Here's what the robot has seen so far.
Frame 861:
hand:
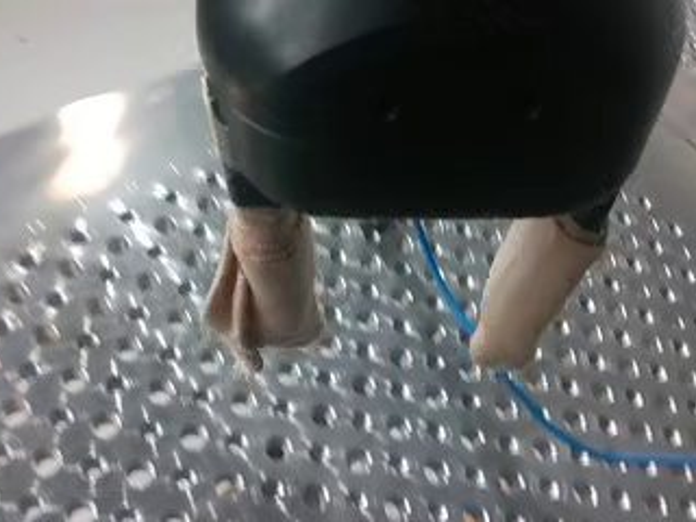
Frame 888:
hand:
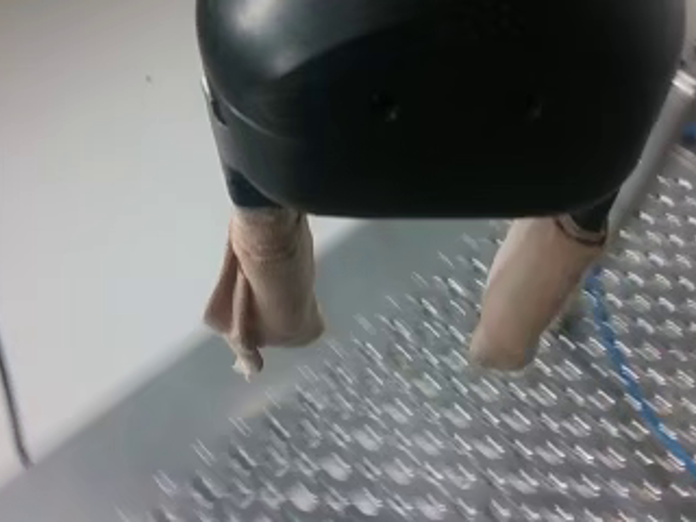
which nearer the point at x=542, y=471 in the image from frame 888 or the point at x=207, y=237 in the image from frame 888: The point at x=542, y=471 in the image from frame 888
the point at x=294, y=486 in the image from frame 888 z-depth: 0.288 m
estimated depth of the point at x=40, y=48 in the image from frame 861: 0.309 m
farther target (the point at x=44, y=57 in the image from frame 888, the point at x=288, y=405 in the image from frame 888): The point at x=44, y=57 in the image from frame 888
